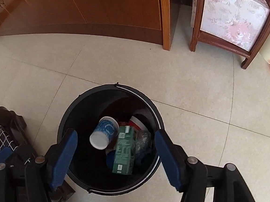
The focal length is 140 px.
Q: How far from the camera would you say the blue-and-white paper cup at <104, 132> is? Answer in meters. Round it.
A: 0.38 m.
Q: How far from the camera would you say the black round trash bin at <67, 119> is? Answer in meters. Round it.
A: 0.33 m.
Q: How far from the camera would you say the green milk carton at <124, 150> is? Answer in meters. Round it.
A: 0.37 m.
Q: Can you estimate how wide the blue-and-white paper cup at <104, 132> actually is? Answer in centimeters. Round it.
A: 6 cm.
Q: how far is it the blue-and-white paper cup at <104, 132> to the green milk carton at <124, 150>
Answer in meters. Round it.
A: 0.07 m.
